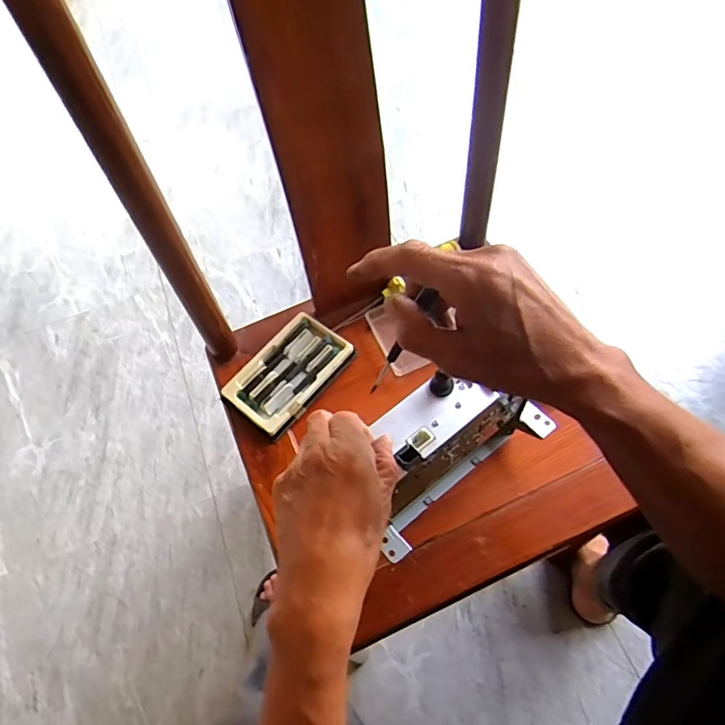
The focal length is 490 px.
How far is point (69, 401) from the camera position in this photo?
107.0 centimetres

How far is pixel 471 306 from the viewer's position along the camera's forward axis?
0.277m

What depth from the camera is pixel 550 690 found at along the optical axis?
2.465ft

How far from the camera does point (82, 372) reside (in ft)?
3.614

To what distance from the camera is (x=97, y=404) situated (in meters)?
1.064

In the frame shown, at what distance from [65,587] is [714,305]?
1.421 m

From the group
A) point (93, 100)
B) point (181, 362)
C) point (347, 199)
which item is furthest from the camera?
point (181, 362)

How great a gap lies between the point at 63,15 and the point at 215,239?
3.173 ft

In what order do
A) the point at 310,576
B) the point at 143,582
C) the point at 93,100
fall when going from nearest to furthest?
the point at 310,576, the point at 93,100, the point at 143,582

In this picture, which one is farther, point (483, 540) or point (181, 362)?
point (181, 362)

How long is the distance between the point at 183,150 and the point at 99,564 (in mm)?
1138

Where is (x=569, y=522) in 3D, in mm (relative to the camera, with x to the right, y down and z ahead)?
(207, 165, 489)

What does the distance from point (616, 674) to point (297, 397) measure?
68.9 centimetres

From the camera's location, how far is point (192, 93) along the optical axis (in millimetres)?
1530

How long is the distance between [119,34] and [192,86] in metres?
0.494

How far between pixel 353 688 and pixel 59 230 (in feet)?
4.372

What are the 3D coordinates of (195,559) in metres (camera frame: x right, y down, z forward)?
(-0.324, 0.383, 0.891)

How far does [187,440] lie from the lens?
101.2 centimetres

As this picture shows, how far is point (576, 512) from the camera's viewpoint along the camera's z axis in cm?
49.3

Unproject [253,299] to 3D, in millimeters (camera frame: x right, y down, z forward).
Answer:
(-267, -145, 1184)

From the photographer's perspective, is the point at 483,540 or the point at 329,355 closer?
the point at 483,540

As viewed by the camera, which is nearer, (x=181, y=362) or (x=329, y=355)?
(x=329, y=355)

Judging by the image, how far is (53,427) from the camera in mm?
1041
